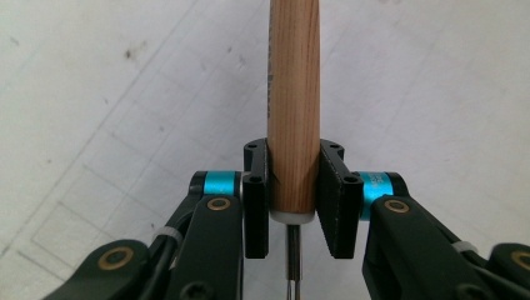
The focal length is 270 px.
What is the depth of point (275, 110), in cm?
8.9
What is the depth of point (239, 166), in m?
0.136
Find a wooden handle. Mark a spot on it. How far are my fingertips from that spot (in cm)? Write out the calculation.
Where the fingertips would meet: at (288, 168), depth ~ 11.4 cm
Wooden handle: at (293, 130), depth ~ 8.8 cm
Ahead = object depth - fingertip depth = 8.8 - 11.4 = -2.6 cm
Right of the fingertips ~ -0.1 cm
Down from the fingertips ~ -1.4 cm
Straight-line distance = sqrt(ahead**2 + right**2 + down**2) = sqrt((-2.6)**2 + (-0.1)**2 + (-1.4)**2) = 3.0 cm
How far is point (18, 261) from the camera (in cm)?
12.2
